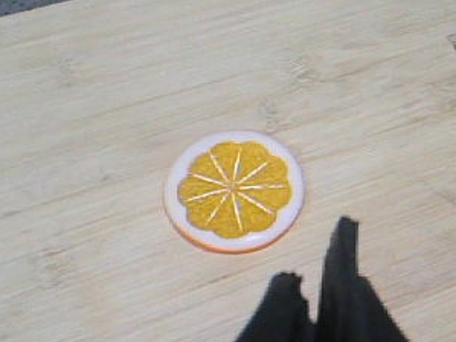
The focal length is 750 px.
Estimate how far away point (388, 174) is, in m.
0.322
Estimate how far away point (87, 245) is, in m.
0.293
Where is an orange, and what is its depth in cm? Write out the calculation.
Position in the image: (232, 191)
Edges: (165, 191), (302, 191)
Apparent size = 302 − 165 = 137 px
Physical size ≈ 5.6 cm
Distance = focal length × physical size / apparent size = 750 × 5.6 / 137 = 30.7 cm
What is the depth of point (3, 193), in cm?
30.3
